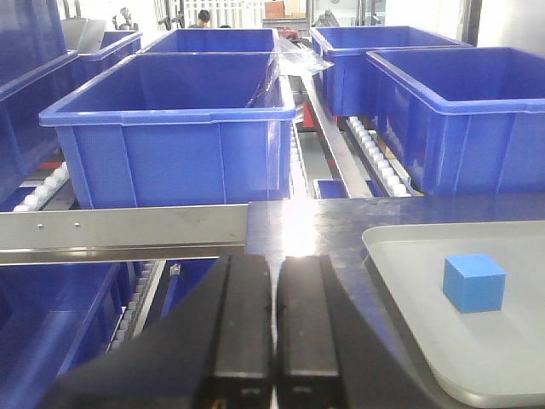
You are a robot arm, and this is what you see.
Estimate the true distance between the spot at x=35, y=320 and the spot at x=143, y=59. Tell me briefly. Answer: Best guess: 0.753 metres.
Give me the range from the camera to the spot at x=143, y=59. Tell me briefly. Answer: The depth is 0.975 metres.
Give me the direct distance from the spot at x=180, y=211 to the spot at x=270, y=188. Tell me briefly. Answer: 0.138 metres or so.
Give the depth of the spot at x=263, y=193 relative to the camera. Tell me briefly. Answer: About 0.640 metres from the camera.
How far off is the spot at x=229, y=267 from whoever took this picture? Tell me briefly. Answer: Depth: 0.109 metres.
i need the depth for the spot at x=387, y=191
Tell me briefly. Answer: Roughly 0.741 metres from the viewpoint.
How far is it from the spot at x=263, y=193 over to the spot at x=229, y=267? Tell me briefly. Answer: I'd say 0.531 metres.
